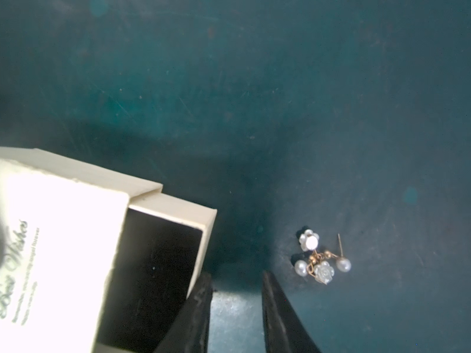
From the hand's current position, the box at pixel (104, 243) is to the left.
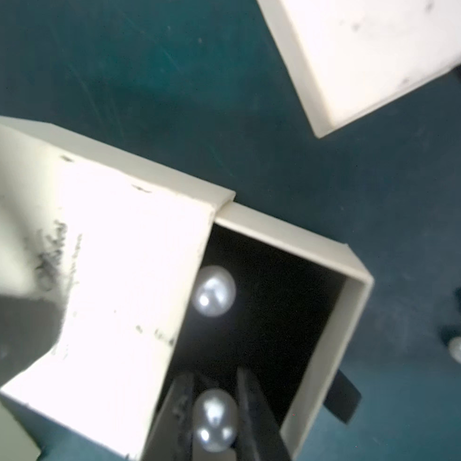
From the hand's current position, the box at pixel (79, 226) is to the left.
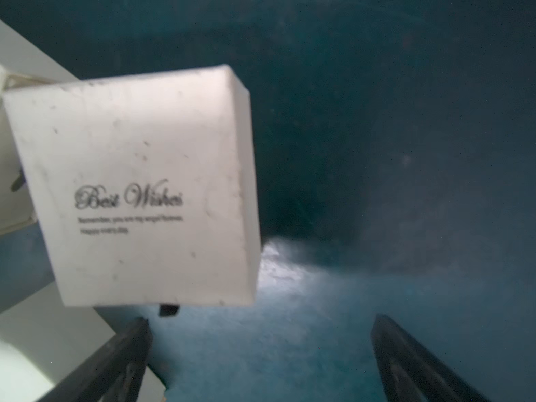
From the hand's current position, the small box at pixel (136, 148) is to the left.
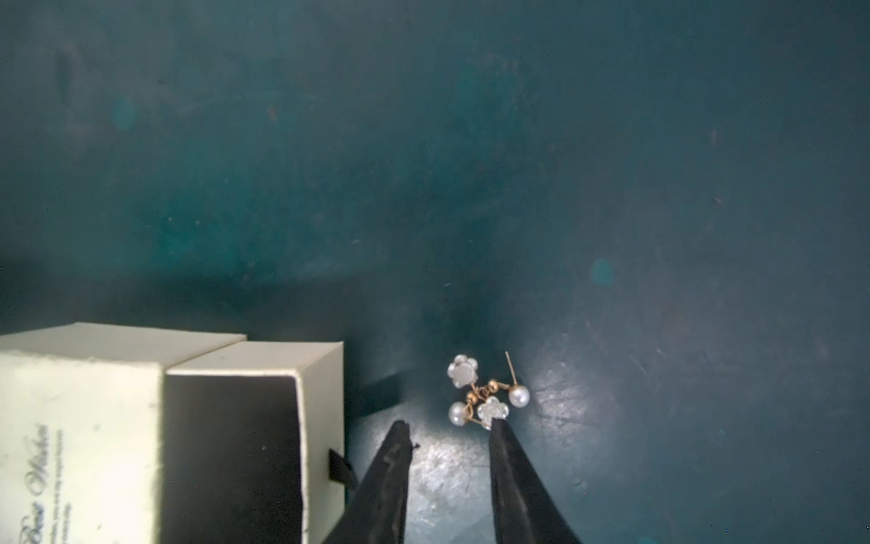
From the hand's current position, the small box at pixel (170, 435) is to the left.
